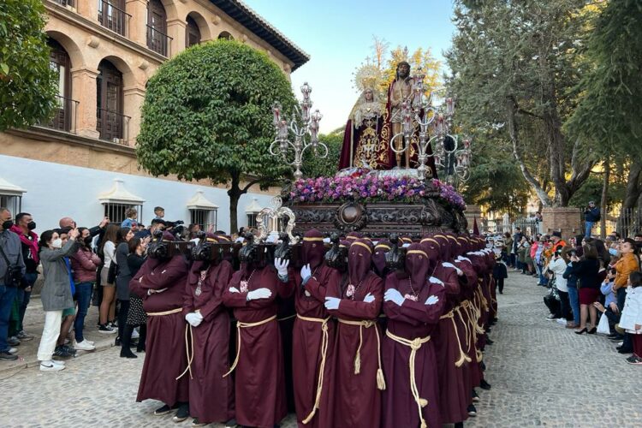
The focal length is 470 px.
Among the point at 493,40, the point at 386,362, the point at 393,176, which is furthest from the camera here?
the point at 493,40

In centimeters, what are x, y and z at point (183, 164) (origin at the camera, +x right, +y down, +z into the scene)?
(-427, -153, 1468)

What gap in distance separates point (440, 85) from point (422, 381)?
754 inches

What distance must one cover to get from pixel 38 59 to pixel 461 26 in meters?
18.6

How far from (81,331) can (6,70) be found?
4021 mm

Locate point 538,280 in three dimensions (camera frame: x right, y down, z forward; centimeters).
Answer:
(831, 253, 1802)

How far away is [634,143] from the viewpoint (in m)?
11.0

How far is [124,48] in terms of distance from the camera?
18672 millimetres

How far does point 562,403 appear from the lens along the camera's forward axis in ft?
17.6

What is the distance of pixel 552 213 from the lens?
19.3 m

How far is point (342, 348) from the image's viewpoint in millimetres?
4371

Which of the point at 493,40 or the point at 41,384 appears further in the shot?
the point at 493,40

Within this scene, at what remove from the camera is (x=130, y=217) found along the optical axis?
35.8 feet

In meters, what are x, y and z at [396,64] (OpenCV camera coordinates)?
(1.81, -3.58, 11.31)

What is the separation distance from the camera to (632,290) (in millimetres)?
7129

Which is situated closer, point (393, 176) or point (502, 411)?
point (502, 411)

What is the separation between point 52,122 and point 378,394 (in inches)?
631

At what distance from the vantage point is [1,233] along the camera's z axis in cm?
686

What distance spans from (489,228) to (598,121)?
2042 cm

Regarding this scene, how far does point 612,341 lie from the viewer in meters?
8.26

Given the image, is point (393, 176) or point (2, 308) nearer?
point (2, 308)

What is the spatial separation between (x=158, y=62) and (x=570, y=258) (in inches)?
698

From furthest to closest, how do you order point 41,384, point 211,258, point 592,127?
point 592,127 > point 41,384 > point 211,258
